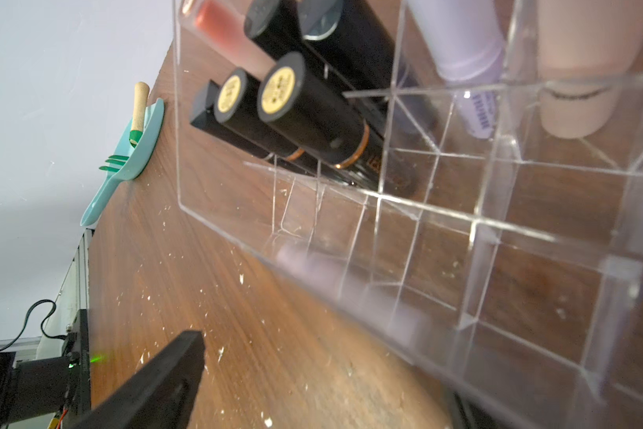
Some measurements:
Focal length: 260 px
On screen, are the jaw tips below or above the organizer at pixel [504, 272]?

below

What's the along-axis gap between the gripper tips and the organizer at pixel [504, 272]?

1.3 cm

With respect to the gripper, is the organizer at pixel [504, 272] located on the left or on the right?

right

